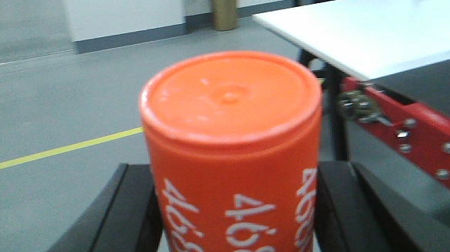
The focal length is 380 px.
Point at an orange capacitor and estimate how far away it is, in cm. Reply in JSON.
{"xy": [232, 144], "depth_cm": 7.5}
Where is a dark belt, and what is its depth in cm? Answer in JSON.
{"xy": [443, 85], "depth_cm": 78.7}
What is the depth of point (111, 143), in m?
2.17
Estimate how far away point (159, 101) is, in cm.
8.8
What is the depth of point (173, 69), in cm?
9.9
